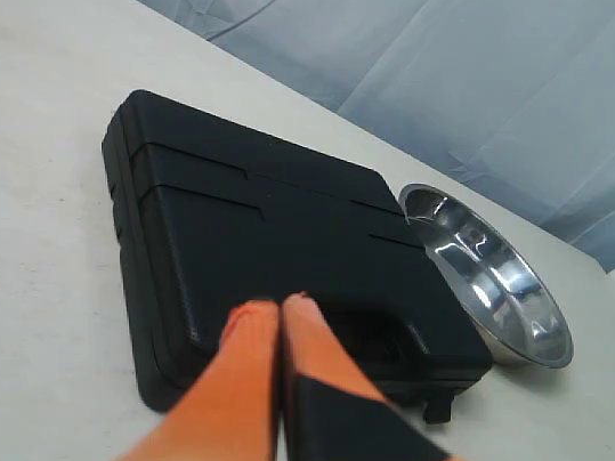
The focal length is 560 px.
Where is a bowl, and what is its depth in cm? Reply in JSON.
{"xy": [492, 273], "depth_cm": 67.5}
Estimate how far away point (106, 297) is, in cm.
32.8
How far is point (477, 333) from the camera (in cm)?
43.0
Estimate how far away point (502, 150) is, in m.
0.95
